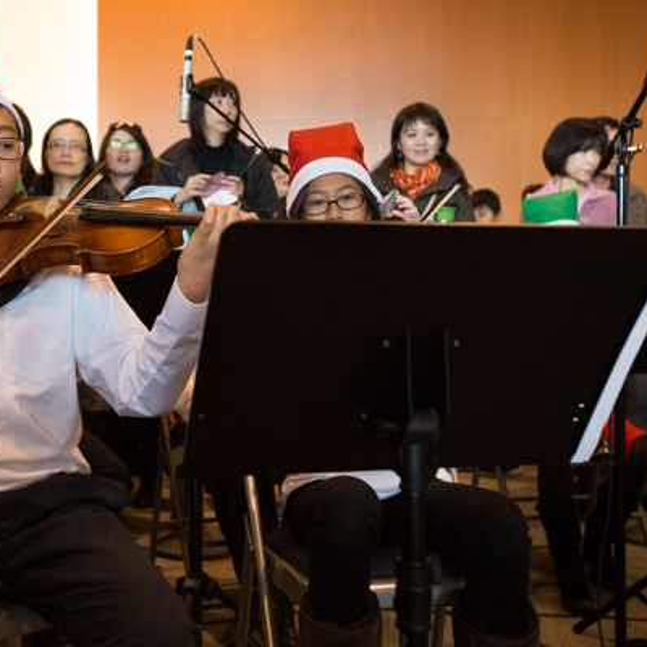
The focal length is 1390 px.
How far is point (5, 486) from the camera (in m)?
2.210
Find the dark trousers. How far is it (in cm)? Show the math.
Pixel: (448, 531)
Endpoints: (287, 524), (526, 563)
Apparent size = √((526 − 287)² + (563 − 524)²) = 242 px
True size ≈ 39.3 cm
Depth = focal length × true size / apparent size = 1390 × 39.3 / 242 = 225.7 cm
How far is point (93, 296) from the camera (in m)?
2.345
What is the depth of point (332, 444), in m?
1.991
